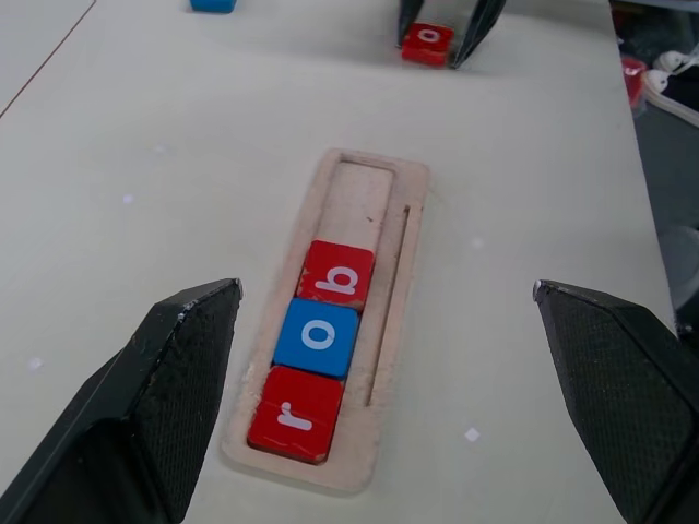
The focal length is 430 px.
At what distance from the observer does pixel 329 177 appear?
0.233 meters

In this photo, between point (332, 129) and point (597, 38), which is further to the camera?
point (597, 38)

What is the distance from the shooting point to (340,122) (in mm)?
256

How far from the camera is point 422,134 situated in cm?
25.3

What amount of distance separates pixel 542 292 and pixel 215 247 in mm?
157

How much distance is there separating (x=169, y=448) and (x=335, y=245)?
14.7 cm

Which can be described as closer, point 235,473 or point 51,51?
point 235,473

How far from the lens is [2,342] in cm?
18.0

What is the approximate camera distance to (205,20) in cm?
30.3

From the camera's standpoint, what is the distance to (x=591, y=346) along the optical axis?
8.0cm

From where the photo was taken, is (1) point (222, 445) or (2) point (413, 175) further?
(2) point (413, 175)

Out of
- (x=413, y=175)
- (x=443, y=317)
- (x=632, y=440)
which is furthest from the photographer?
(x=413, y=175)

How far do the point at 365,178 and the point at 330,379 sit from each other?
0.368ft

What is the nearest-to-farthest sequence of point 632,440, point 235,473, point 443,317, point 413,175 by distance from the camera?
point 632,440 < point 235,473 < point 443,317 < point 413,175

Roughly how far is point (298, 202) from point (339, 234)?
2.9 cm

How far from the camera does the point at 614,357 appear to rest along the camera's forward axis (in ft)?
0.241

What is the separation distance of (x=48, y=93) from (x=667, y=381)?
32.4cm

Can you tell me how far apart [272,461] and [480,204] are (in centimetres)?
15.9

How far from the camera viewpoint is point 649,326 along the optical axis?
0.233 ft

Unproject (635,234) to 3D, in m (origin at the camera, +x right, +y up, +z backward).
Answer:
(0.148, 0.015, -0.220)

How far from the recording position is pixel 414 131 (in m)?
0.254

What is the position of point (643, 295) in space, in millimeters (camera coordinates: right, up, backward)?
(139, -15, -202)

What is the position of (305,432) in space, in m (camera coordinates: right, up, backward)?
(-0.017, -0.064, -0.163)
